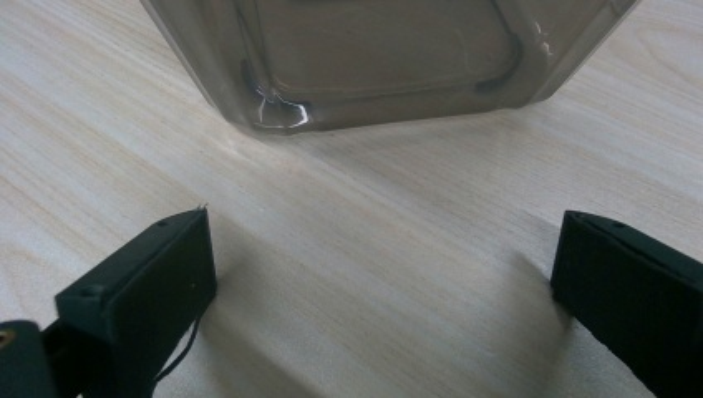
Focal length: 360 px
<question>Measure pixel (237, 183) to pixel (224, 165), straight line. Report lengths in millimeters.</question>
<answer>8mm</answer>
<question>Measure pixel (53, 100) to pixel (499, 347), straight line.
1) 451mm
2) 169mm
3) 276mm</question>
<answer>2)</answer>
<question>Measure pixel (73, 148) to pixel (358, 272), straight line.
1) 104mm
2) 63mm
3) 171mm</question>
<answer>1)</answer>
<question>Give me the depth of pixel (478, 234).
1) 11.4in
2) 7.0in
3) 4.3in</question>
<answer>3)</answer>
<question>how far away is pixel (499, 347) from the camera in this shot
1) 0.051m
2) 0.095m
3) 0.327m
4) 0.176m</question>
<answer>2)</answer>
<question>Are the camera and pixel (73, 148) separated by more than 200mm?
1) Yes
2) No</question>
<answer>2)</answer>
